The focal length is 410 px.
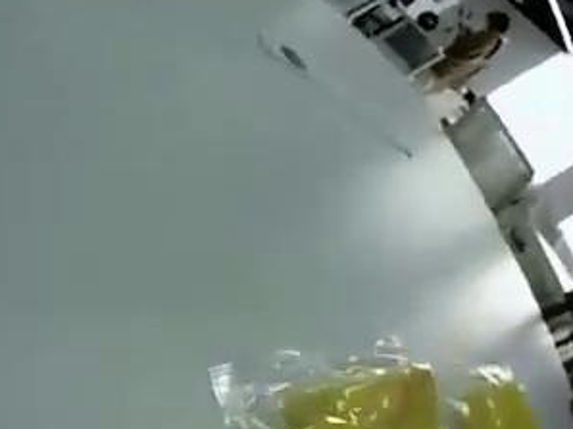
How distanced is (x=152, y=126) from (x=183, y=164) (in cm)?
3.0

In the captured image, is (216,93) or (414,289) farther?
(414,289)

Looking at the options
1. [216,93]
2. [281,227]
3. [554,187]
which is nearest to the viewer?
[281,227]

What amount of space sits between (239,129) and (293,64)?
0.20 metres

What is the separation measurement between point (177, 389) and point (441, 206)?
49.6cm

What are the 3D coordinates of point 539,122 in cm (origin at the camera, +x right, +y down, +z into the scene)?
(306.7, -130.4, 432.8)

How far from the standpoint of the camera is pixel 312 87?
44.0 cm

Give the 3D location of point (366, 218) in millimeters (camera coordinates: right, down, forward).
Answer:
(67, 3, 342)

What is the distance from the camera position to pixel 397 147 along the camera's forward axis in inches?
21.82

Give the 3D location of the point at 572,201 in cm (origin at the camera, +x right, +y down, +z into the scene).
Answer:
(316.0, -28.3, 377.9)

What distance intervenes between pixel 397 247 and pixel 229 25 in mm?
276

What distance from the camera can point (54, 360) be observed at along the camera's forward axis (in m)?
0.11

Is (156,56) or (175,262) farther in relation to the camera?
(156,56)

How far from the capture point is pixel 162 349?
144 millimetres

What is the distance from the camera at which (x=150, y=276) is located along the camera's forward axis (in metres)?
0.16

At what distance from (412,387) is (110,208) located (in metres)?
0.14

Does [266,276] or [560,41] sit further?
[560,41]

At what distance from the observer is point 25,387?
3.92 inches

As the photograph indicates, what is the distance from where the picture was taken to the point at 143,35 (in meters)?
0.26

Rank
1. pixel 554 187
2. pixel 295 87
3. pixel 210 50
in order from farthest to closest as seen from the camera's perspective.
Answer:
1. pixel 554 187
2. pixel 295 87
3. pixel 210 50

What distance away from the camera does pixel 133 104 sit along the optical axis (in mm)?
214

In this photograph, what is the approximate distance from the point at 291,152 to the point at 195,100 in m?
0.09

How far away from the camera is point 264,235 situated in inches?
9.02
